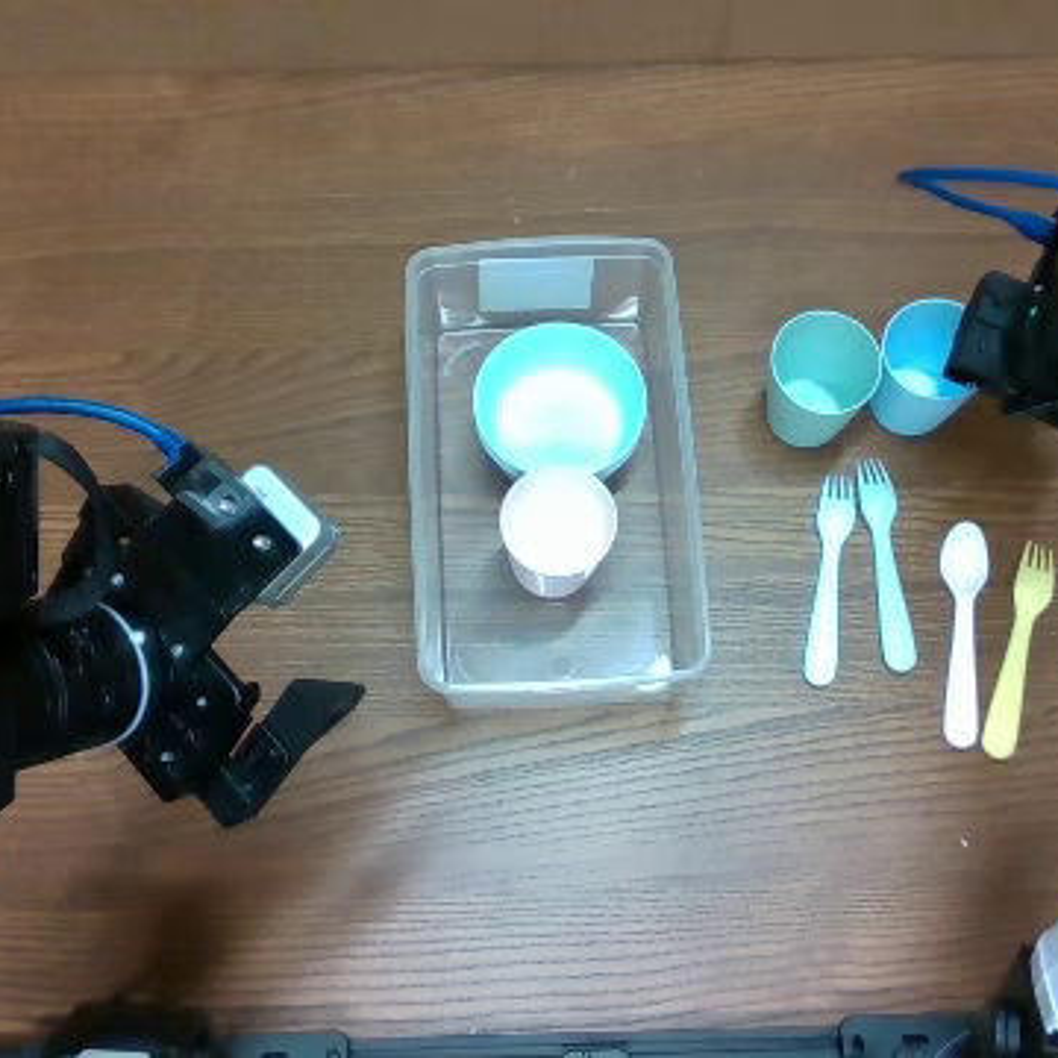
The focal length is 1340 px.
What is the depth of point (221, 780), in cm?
54.2
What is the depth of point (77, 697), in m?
0.477
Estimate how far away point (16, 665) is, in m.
0.459
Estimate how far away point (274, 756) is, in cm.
52.7
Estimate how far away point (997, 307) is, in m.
0.842
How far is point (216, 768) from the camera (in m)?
0.540
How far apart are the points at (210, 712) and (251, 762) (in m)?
0.032
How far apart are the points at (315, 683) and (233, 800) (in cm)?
5.7
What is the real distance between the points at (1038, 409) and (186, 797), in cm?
58.7
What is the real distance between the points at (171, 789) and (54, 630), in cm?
8.3
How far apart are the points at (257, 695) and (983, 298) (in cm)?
54.8
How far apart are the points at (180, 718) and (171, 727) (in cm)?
0.6
